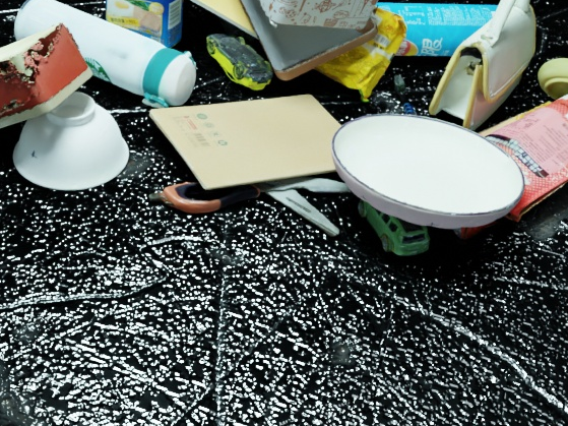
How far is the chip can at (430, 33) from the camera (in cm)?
120.5
